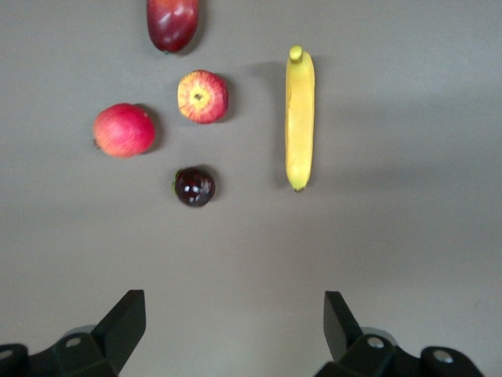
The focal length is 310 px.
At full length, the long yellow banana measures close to 7.4in.
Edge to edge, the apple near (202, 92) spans 2.5in.
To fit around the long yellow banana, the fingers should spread 1.5in.
